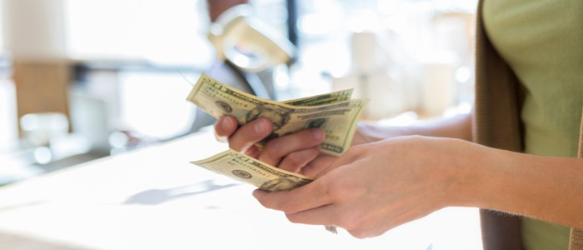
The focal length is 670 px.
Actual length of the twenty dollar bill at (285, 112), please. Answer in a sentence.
It's about 145mm long.
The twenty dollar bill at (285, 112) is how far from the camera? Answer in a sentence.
I'd estimate 561mm.
